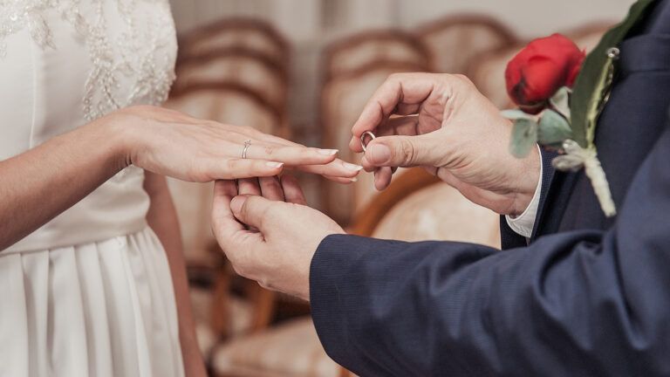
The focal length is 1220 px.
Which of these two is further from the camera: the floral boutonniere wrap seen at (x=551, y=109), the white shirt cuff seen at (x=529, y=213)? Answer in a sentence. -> Between the floral boutonniere wrap seen at (x=551, y=109) and the white shirt cuff seen at (x=529, y=213), the one lying at greater depth is the white shirt cuff.
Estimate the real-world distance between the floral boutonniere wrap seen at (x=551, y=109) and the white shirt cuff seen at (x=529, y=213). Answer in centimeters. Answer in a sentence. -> Taking depth into account, the floral boutonniere wrap seen at (x=551, y=109) and the white shirt cuff seen at (x=529, y=213) are 15.0 centimeters apart.
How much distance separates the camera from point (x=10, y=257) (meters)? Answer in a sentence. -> The camera sees point (x=10, y=257) at a depth of 0.975 meters.
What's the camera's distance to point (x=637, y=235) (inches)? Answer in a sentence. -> Point (x=637, y=235) has a depth from the camera of 28.2 inches.
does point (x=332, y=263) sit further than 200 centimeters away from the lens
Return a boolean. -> False
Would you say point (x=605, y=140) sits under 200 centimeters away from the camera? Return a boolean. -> True
